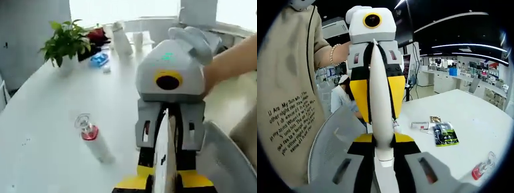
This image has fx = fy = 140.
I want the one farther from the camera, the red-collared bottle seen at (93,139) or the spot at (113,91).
The spot at (113,91)

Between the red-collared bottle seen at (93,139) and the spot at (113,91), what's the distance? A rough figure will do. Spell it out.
Thirty-seven centimetres

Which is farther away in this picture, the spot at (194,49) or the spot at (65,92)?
The spot at (65,92)

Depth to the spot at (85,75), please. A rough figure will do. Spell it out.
Eighty-five centimetres

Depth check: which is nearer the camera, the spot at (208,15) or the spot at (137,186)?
The spot at (137,186)

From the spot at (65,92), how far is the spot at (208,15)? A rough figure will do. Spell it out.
Two hundred twenty-two centimetres

